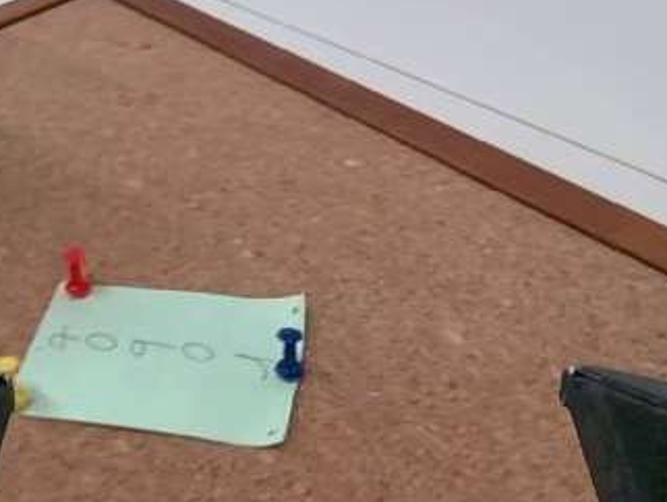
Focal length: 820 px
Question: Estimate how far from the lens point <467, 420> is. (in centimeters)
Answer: 20.8 cm

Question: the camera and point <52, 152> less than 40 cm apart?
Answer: yes

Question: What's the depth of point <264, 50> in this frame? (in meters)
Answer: 0.350 m

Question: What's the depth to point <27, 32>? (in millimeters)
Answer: 369 mm

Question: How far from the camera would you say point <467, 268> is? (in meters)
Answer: 0.252 m

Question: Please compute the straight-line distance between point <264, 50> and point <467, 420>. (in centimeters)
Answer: 20.0 cm

